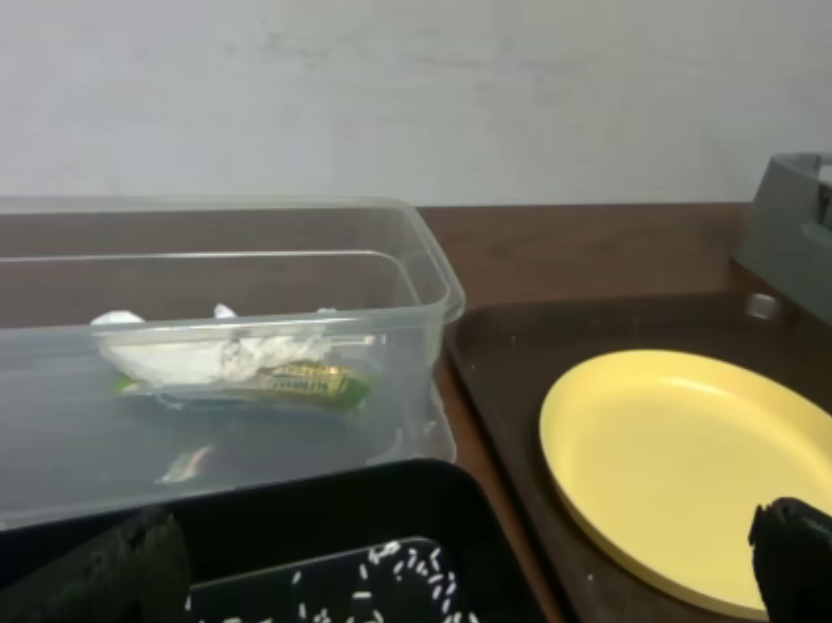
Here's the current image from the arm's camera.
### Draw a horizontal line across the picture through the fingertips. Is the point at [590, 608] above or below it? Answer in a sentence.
The point at [590, 608] appears below the fingertips in the picture.

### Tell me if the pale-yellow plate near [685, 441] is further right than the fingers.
yes

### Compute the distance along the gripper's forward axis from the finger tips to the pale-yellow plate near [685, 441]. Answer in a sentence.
Along where the gripper points, the separation between its tips and the pale-yellow plate near [685, 441] is 22.8 cm.

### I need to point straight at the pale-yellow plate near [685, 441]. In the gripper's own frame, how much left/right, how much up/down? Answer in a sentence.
The in-plane displacement from the gripper axis to the pale-yellow plate near [685, 441] amounts to 12.7 cm to the right and 15.7 cm down.

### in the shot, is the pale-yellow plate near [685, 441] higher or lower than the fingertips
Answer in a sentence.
In the shot, the pale-yellow plate near [685, 441] appears higher than the fingertips.

